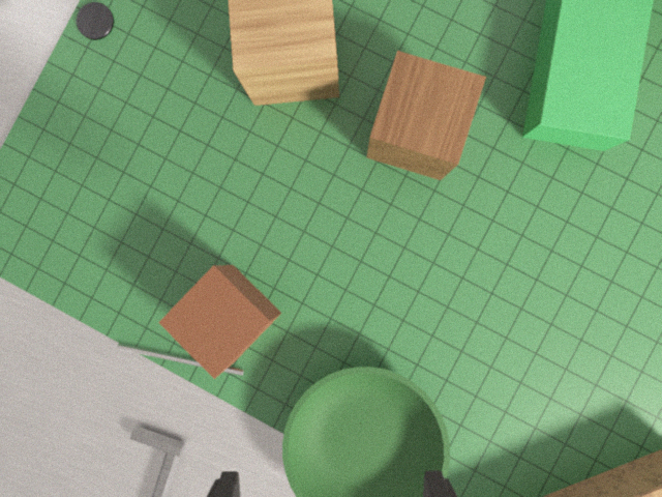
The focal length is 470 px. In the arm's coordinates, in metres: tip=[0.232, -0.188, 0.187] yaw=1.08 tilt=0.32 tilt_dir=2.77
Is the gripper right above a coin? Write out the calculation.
Coin: at (95, 21)
Spot straight below the gripper: (340, 385)
Offset right in the picture ≈ -0.136 m
Offset up in the picture ≈ 0.199 m
Picture right, in the arm's axes = (cos(yaw), sin(yaw)) = (cos(1.08), sin(1.08)) = (0.471, 0.882)
Picture up, in the arm's axes = (-sin(yaw), cos(yaw)) = (-0.882, 0.471)
Move = offset right × picture right + offset up × picture up = -0.136 × (0.471, 0.882) + 0.199 × (-0.882, 0.471) = (-0.240, -0.026) m
Goal = tip + move = (0.232, -0.188) + (-0.240, -0.026) = (-0.008, -0.214) m
Distance to move = √((-0.240)² + (-0.026)²) = 0.241 m
Lined up (within 0.02 m)? 0.241 ≥ 0.02, so no
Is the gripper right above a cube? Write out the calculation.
Cube: at (424, 116)
Spot straight below the gripper: (340, 385)
Offset right in the picture ≈ 0.040 m
Offset up in the picture ≈ 0.129 m
Picture right, in the arm's axes = (cos(yaw), sin(yaw)) = (cos(1.08), sin(1.08)) = (0.471, 0.882)
Picture up, in the arm's axes = (-sin(yaw), cos(yaw)) = (-0.882, 0.471)
Move = offset right × picture right + offset up × picture up = 0.040 × (0.471, 0.882) + 0.129 × (-0.882, 0.471) = (-0.095, 0.096) m
Goal = tip + move = (0.232, -0.188) + (-0.095, 0.096) = (0.137, -0.092) m
Distance to move = √((-0.095)² + 0.096²) = 0.135 m
Lined up (within 0.02 m)? 0.135 ≥ 0.02, so no
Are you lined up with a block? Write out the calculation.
Block: at (219, 318)
Spot straight below the gripper: (340, 385)
Offset right in the picture ≈ -0.055 m
Offset up in the picture ≈ 0.037 m
Picture right, in the arm's axes = (cos(yaw), sin(yaw)) = (cos(1.08), sin(1.08)) = (0.471, 0.882)
Picture up, in the arm's axes = (-sin(yaw), cos(yaw)) = (-0.882, 0.471)
Move = offset right × picture right + offset up × picture up = -0.055 × (0.471, 0.882) + 0.037 × (-0.882, 0.471) = (-0.059, -0.031) m
Goal = tip + move = (0.232, -0.188) + (-0.059, -0.031) = (0.173, -0.219) m
Distance to move = √((-0.059)² + (-0.031)²) = 0.067 m
Lined up (within 0.02 m)? 0.067 ≥ 0.02, so no
